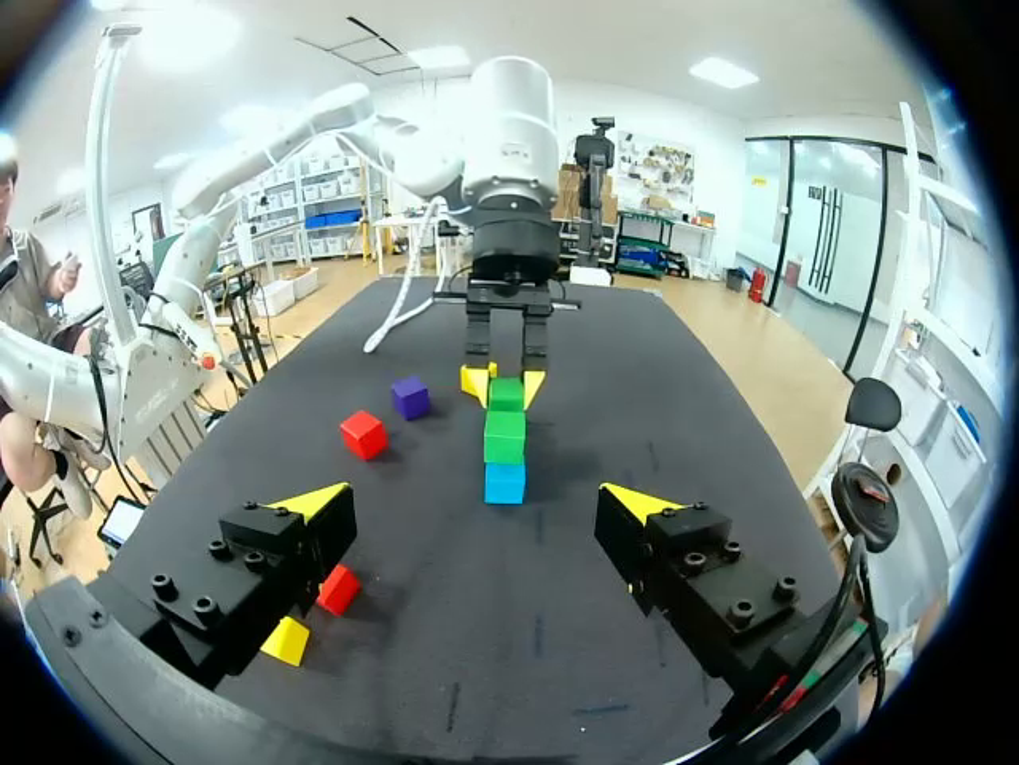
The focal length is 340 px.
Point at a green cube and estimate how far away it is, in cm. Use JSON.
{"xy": [503, 426], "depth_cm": 25.0}
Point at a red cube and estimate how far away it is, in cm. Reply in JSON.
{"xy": [366, 439], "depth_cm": 28.5}
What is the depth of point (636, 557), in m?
0.07
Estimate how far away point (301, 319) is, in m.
2.50
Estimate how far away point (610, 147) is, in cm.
199.2
